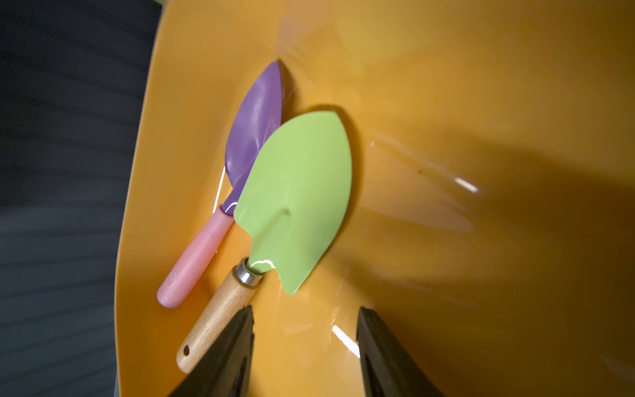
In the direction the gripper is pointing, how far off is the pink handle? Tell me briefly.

3.2 inches or so.

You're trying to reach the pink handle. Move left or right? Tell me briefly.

Confirmed: left.

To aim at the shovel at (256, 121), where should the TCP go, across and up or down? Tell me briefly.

1.4 inches left and 2.4 inches up.

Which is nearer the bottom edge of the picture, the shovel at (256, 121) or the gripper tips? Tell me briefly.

The gripper tips are nearer the bottom of the picture than the shovel at (256, 121).

